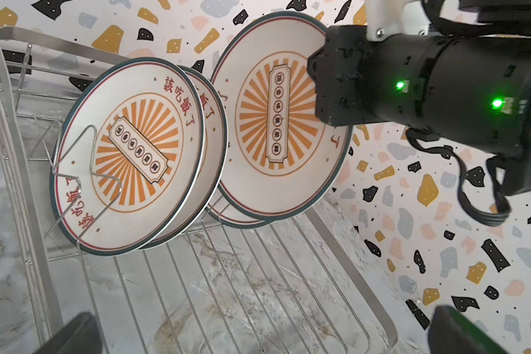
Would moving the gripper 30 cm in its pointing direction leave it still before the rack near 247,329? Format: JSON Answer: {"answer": false}
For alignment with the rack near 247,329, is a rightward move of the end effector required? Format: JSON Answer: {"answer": false}
